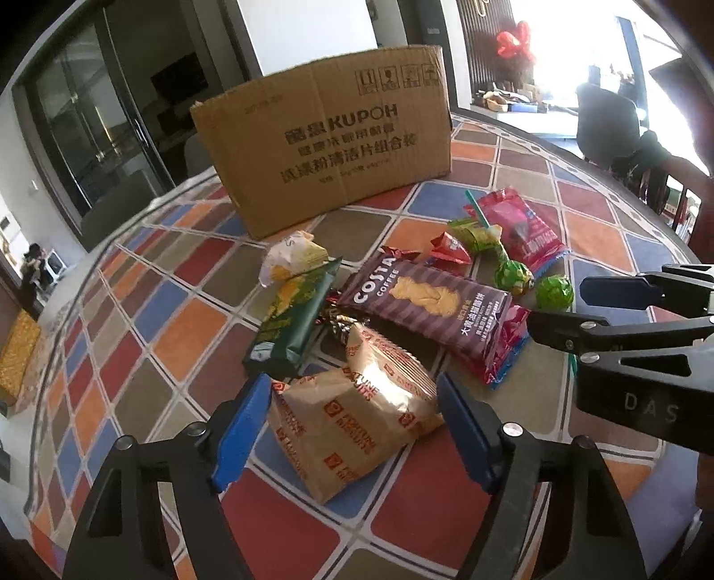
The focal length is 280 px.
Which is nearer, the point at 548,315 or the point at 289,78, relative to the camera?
the point at 548,315

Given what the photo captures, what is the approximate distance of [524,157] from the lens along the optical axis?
0.282 meters

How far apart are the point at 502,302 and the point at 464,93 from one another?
9.213 ft

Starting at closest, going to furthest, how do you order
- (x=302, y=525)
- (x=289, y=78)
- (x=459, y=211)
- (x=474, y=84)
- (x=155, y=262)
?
(x=302, y=525), (x=289, y=78), (x=459, y=211), (x=155, y=262), (x=474, y=84)

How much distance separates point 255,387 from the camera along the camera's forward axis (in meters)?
0.096

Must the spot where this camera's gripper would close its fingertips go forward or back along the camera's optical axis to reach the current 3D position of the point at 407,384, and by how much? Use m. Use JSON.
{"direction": "back", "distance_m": 0.021}

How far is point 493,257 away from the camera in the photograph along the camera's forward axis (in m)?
0.181

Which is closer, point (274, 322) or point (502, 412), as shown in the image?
point (502, 412)

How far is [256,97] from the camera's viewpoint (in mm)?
159

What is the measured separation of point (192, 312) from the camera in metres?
0.217

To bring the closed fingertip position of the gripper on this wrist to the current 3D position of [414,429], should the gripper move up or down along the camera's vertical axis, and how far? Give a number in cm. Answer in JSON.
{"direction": "down", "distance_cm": 1.8}

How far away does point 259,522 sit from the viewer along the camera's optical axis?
10.2cm

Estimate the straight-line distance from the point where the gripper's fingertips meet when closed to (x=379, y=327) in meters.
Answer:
0.040

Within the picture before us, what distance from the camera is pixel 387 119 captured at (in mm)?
206

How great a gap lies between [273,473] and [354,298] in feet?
0.350

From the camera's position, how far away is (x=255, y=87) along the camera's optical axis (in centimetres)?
15.2

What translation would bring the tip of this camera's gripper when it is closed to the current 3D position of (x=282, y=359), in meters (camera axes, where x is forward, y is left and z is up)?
(0.005, 0.036, 0.006)

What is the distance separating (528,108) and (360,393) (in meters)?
2.693

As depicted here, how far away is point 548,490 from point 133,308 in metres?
0.402

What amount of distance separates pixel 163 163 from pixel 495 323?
175.5 cm

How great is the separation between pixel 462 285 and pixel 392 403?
0.075m

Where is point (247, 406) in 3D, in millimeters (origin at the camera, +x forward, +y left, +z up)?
(85, 37, -36)

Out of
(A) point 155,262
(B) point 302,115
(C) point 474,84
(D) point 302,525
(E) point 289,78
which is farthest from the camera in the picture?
(C) point 474,84

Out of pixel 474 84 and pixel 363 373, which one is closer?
pixel 363 373

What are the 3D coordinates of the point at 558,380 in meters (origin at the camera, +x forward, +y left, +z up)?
(0.115, -0.112, -0.042)

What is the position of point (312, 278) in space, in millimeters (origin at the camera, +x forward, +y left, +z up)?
(174, 26, 16)

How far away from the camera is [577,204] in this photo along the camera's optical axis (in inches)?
7.95
